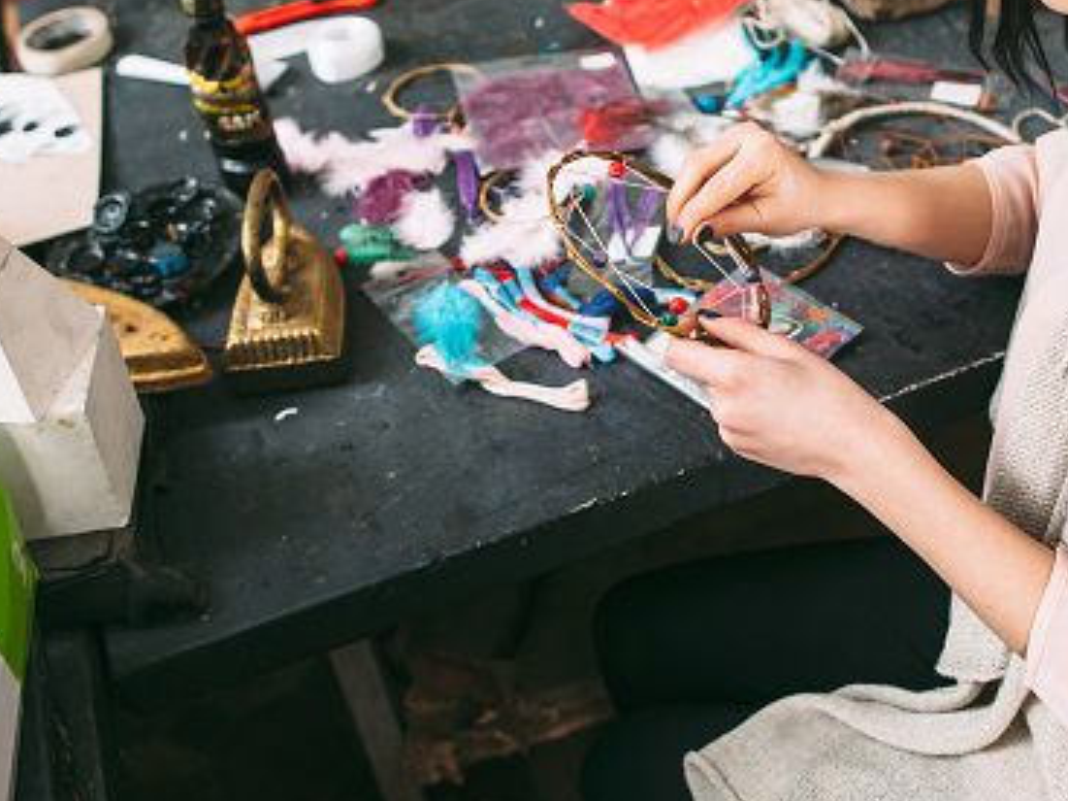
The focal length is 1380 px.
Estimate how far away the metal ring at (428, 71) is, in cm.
174.6
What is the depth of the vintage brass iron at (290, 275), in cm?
134.8
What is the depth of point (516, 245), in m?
1.491
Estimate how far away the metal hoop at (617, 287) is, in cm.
139.6
